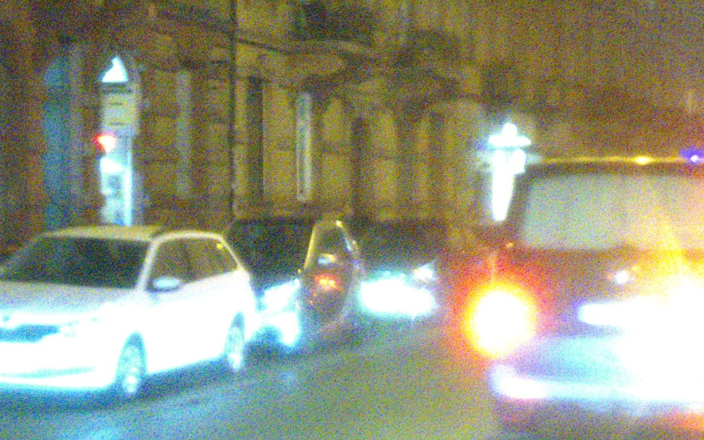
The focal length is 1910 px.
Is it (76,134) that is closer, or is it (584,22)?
(76,134)

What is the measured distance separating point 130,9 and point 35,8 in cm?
225

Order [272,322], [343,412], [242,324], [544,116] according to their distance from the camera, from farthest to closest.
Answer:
[544,116] > [272,322] > [242,324] > [343,412]

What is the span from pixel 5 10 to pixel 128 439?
432 inches

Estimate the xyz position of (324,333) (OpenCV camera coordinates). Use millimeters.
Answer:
(-302, 1245, 21167)

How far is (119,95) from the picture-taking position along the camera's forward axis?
26113mm

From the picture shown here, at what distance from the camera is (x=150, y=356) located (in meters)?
16.4

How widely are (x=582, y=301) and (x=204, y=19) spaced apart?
58.9 ft

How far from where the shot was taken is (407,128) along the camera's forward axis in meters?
40.0

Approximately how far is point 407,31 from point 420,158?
3222 mm

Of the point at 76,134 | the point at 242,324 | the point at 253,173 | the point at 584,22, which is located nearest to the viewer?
the point at 242,324

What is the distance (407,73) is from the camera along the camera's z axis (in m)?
40.1

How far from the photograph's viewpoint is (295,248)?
22791 mm

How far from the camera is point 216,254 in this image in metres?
17.7

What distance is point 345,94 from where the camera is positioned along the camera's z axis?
118 feet

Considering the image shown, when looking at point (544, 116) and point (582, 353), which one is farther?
point (544, 116)

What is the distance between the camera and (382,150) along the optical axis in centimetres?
3905

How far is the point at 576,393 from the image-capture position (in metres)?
12.2

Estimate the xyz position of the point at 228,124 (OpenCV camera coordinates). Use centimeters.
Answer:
(-197, -152, 3058)

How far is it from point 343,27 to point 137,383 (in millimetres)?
20024

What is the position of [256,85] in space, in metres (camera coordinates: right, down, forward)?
(-1.58, -2.21, 31.58)

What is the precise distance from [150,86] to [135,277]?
32.0 feet

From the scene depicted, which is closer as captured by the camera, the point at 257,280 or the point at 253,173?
the point at 257,280
